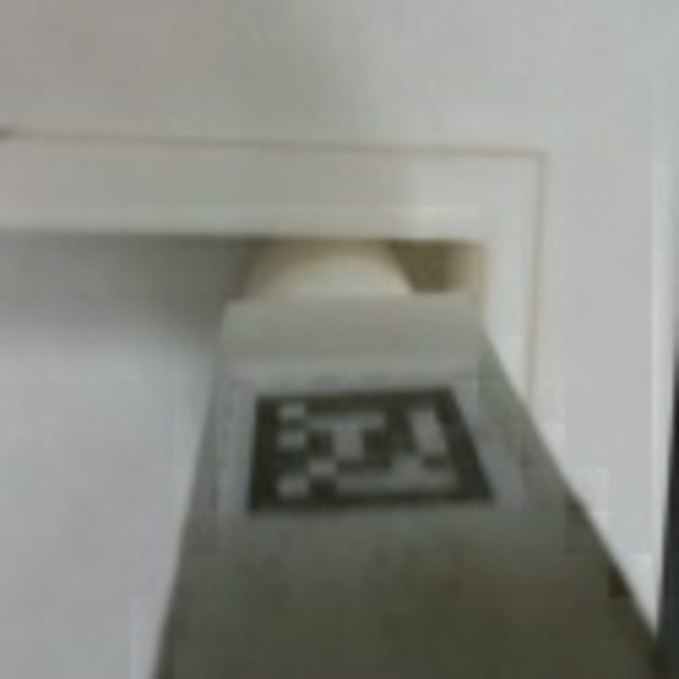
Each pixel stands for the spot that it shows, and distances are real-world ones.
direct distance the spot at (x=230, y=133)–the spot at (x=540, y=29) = 42 mm.
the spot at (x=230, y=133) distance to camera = 112 mm.
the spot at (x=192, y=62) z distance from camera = 110 mm.
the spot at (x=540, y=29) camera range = 115 mm.
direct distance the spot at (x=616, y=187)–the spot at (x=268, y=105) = 48 mm.
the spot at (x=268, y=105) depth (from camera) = 112 mm.
